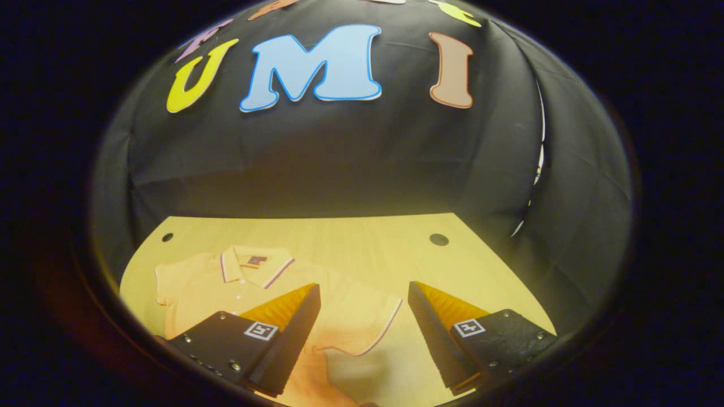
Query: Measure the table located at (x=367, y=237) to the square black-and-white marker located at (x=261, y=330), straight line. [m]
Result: 0.384 m
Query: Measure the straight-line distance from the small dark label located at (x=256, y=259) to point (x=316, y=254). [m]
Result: 0.136 m
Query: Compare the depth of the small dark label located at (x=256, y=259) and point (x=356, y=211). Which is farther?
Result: Point (x=356, y=211)
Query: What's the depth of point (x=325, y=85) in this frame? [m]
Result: 0.311 m
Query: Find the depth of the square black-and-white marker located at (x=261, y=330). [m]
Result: 0.059 m
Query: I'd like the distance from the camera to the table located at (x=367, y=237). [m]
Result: 0.437 m
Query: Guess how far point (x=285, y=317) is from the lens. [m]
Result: 0.084 m
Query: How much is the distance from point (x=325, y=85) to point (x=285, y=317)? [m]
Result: 0.454 m
